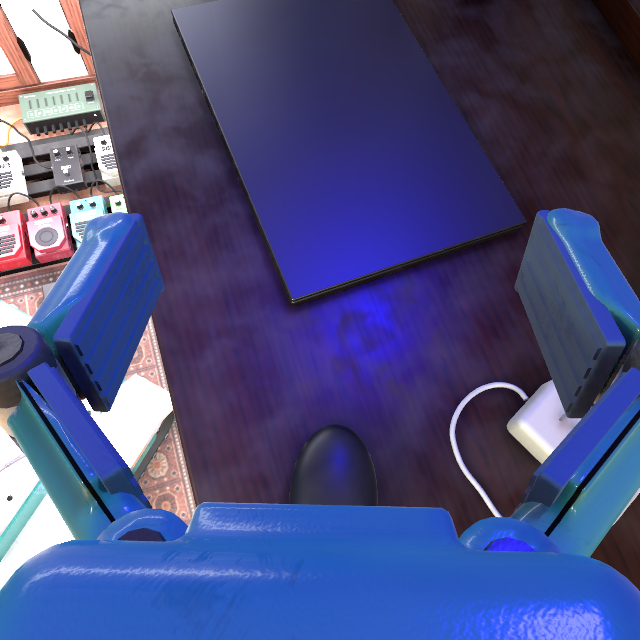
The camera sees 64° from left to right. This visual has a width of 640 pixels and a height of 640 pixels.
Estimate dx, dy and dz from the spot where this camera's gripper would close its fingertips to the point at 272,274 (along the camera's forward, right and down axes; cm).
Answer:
(29.9, -4.4, -2.0)

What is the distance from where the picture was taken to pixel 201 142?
0.476 m

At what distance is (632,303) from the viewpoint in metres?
0.100

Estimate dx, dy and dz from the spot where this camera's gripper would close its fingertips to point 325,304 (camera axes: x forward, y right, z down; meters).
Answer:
(0.294, 0.000, 0.006)

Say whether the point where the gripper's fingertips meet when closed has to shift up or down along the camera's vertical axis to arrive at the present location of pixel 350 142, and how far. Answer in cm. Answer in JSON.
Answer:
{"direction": "up", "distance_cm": 14.4}

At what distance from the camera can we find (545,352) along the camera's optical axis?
0.388 feet

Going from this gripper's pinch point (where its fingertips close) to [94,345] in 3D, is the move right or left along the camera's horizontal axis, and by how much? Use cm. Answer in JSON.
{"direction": "left", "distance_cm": 5.1}

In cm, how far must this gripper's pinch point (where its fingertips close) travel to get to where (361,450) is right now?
25.4

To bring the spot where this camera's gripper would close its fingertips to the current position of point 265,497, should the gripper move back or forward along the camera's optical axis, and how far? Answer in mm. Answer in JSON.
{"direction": "forward", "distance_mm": 235}

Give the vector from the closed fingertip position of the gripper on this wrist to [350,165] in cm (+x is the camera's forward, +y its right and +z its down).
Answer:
(32.6, 2.3, -12.0)

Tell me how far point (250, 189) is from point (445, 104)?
0.697 feet

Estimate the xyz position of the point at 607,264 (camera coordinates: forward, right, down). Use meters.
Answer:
(0.108, 0.060, -0.012)

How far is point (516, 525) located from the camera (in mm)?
69

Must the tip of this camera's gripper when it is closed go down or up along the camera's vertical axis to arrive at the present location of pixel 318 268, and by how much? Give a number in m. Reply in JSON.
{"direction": "up", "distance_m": 0.024}

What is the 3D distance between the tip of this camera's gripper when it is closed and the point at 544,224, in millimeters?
51

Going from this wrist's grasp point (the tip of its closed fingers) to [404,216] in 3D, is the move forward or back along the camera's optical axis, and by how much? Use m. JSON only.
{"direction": "forward", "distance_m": 0.312}

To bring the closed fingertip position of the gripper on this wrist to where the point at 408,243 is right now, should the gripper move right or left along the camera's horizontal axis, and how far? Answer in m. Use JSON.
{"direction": "right", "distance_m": 0.071}

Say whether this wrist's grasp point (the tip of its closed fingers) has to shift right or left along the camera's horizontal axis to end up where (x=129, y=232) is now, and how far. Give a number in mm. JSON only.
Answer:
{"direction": "left", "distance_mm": 50}

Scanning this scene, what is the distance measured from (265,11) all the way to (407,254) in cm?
30.0

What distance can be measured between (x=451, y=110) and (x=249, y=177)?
0.209 meters
